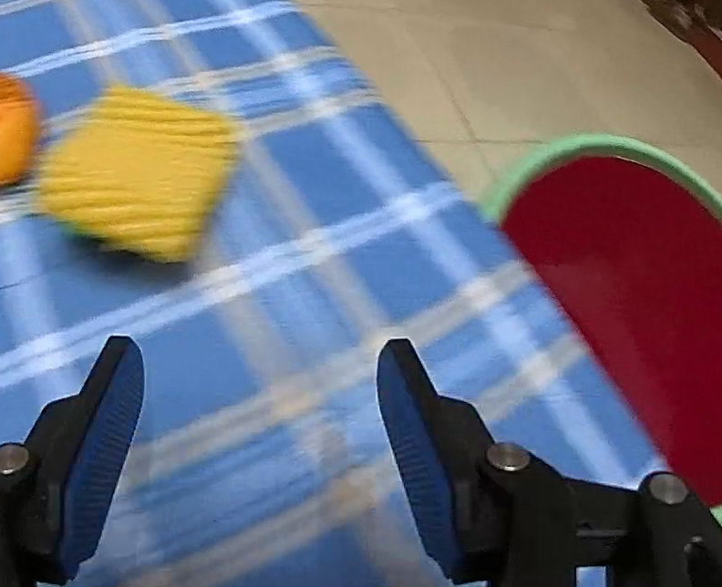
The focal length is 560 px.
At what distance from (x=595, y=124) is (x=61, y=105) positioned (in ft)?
4.470

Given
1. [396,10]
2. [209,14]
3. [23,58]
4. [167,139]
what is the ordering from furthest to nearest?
[396,10] > [209,14] > [23,58] > [167,139]

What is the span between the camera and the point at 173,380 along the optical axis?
171 millimetres

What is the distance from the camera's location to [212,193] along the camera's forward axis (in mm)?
194

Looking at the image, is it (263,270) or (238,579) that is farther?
(263,270)

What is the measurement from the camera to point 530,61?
4.542 ft

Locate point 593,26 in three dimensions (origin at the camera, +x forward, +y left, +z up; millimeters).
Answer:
(1640, -828, 857)

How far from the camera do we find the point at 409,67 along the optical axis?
1.224 meters

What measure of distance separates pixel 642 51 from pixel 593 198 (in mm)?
1720

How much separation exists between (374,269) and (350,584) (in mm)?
114

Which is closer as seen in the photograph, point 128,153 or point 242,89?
point 128,153

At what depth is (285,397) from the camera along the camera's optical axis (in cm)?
17.8

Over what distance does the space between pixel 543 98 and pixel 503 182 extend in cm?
114.7

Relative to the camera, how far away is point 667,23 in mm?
1862

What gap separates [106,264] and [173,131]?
5.7cm

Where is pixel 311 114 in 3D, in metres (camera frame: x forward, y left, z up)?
(0.248, 0.022, 0.082)

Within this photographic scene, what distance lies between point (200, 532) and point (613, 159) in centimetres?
31.7

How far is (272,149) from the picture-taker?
0.758 ft

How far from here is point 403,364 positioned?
0.113m

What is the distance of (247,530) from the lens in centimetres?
15.4

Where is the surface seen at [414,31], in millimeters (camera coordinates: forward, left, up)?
(1316, -153, 657)

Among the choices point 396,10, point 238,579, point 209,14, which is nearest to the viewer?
point 238,579

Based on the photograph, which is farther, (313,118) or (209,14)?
(209,14)
